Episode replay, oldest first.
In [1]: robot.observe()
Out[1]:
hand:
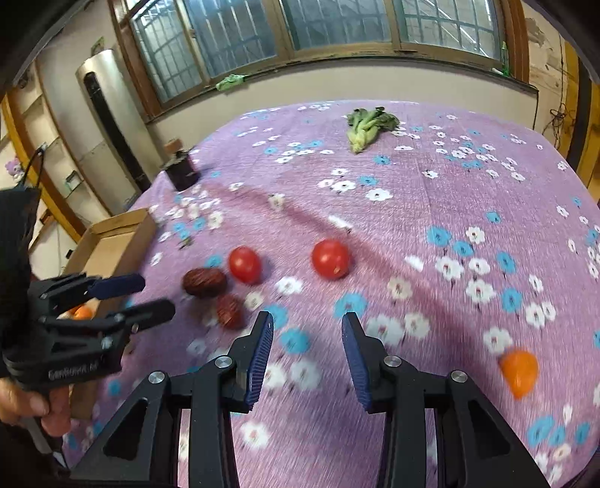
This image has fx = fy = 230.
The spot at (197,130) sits 1420mm from the camera.
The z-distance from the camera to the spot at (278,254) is 209mm.
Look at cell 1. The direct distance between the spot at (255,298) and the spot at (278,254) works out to 47mm.
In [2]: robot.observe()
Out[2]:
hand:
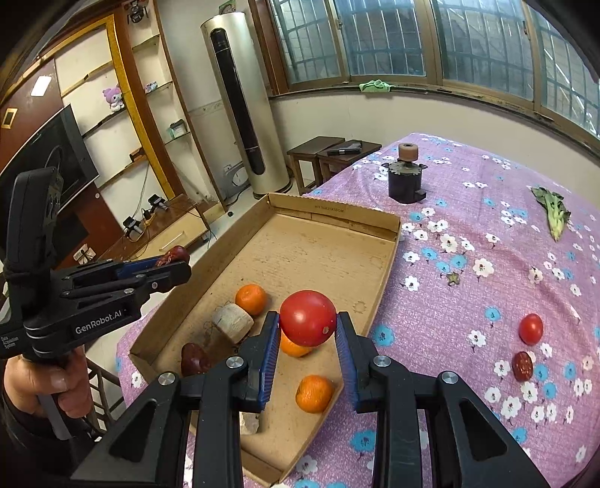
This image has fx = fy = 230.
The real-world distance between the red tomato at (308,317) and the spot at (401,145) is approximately 325mm.
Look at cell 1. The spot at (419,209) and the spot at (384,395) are 193mm apart.
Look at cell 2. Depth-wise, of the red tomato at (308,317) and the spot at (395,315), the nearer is the red tomato at (308,317).
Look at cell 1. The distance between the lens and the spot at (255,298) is 185mm.
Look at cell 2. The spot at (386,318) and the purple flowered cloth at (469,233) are 179mm apart.
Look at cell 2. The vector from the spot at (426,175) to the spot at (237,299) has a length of 413mm.
